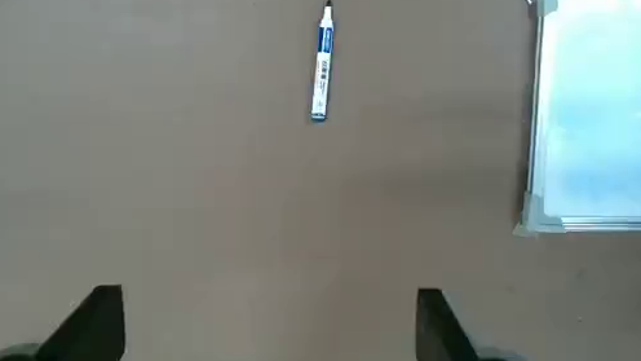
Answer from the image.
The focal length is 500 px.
Along its own axes, the gripper should go toward the marker at [327, 27] by 3 cm to the right and 12 cm up.
